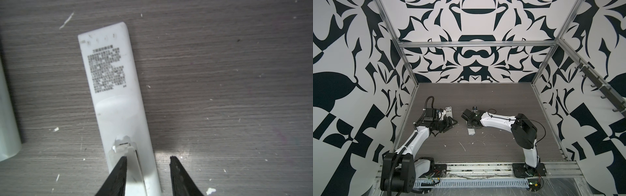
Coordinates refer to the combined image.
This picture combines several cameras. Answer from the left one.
- What's the spacing between the jaw tips and the slim remote located at <116, 101> in m? Round it.
- 0.06 meters
- Homework: in the wrist camera image, how far above or below the gripper axis is the printed label located at <107, 68> in m? Round it.
- Up by 0.07 meters
- How far must the arm move sideways so the gripper is aligned with the printed label located at <107, 68> in m? Round it.
- Left by 0.04 meters
- If the gripper moves 0.028 meters in the direction it points, is it still short of the printed label located at <107, 68>, or not? Yes or no?
- Yes
